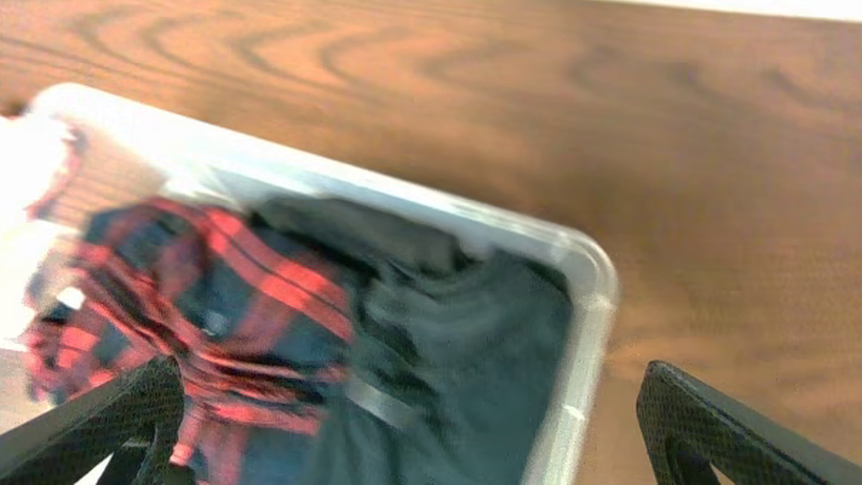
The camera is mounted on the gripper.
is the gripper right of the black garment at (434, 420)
No.

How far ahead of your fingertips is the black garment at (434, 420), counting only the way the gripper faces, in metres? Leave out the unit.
0.11

